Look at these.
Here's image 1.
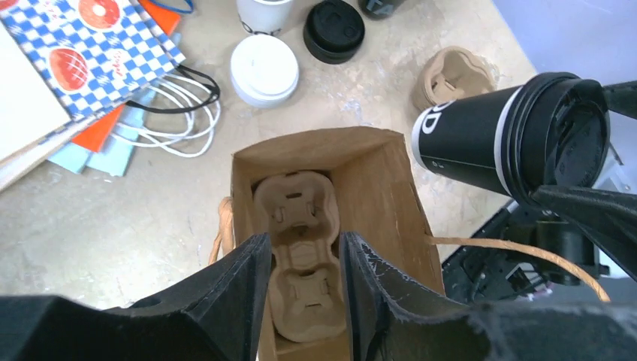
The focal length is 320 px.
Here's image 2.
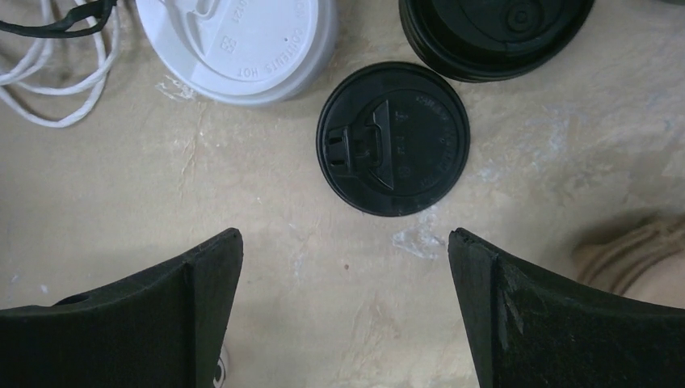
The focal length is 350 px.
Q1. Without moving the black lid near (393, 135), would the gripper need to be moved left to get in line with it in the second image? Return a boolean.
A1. False

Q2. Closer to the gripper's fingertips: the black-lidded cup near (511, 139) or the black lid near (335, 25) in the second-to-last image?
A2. black-lidded cup

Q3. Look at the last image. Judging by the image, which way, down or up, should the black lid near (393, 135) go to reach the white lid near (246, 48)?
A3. up

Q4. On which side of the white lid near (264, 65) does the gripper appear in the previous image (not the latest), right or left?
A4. right

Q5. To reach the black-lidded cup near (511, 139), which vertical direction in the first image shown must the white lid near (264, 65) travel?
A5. down

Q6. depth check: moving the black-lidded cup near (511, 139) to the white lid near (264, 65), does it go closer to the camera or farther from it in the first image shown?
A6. farther

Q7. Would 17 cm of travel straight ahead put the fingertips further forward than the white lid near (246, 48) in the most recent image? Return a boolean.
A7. True

